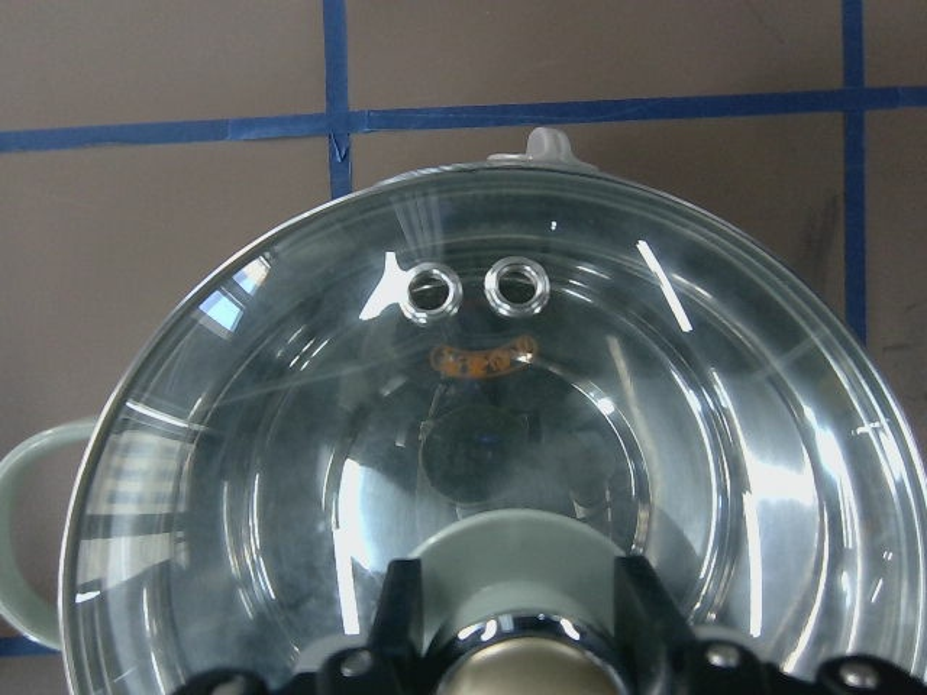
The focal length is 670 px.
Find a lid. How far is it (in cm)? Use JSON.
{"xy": [297, 471], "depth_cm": 25.1}
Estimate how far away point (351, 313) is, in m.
0.215
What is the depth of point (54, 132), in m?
0.305
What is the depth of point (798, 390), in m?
0.195
